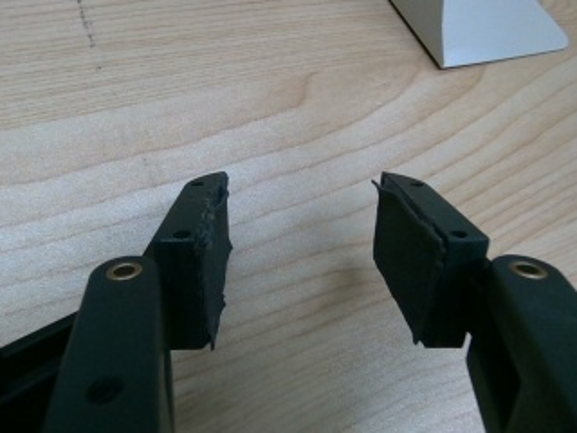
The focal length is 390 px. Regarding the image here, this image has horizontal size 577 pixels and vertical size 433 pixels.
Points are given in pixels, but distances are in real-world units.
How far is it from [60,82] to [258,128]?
0.063 metres

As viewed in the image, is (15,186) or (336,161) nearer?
(15,186)

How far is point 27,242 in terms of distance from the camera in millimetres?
95

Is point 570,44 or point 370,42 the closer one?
point 370,42

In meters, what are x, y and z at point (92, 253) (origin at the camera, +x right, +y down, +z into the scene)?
(-0.050, 0.009, 0.098)

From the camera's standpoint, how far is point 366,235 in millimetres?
118

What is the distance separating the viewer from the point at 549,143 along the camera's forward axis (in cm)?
15.5

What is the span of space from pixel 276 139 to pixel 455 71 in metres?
0.088

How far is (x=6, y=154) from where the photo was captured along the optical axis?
10.4cm

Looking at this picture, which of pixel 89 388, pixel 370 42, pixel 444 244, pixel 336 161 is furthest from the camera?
pixel 370 42

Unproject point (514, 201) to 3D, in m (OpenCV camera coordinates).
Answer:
(0.079, -0.005, 0.138)

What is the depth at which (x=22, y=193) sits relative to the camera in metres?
0.100

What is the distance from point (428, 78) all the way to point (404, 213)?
0.309ft

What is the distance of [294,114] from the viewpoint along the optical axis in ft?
0.436

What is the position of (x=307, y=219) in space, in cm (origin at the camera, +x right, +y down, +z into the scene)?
(0.6, 0.1, 11.6)

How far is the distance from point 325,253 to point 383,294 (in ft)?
0.065

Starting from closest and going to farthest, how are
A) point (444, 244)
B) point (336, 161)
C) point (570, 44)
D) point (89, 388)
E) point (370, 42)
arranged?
1. point (89, 388)
2. point (444, 244)
3. point (336, 161)
4. point (370, 42)
5. point (570, 44)

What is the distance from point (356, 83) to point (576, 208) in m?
0.091

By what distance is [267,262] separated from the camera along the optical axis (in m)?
0.107

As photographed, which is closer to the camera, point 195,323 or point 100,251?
point 195,323

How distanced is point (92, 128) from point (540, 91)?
0.177 meters

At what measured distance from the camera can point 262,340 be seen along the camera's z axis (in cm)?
9.8

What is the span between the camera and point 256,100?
0.132 meters
